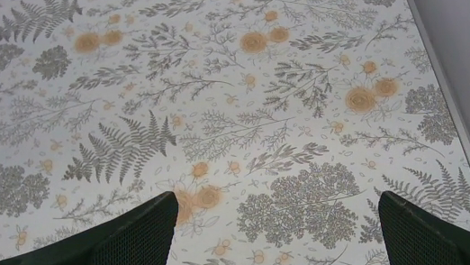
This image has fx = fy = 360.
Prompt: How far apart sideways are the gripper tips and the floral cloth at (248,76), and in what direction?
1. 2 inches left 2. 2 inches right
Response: 1

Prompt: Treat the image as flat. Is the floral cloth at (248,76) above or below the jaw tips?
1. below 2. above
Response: 2

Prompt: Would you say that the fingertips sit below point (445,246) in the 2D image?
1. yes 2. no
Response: 2

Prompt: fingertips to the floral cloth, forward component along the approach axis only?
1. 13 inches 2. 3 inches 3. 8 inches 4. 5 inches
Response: 1

